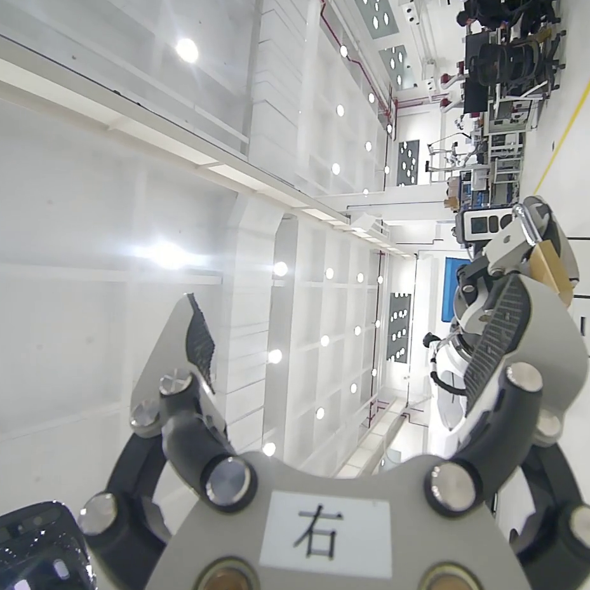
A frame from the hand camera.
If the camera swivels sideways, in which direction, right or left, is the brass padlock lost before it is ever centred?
Left.

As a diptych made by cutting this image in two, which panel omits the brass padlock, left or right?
Left.

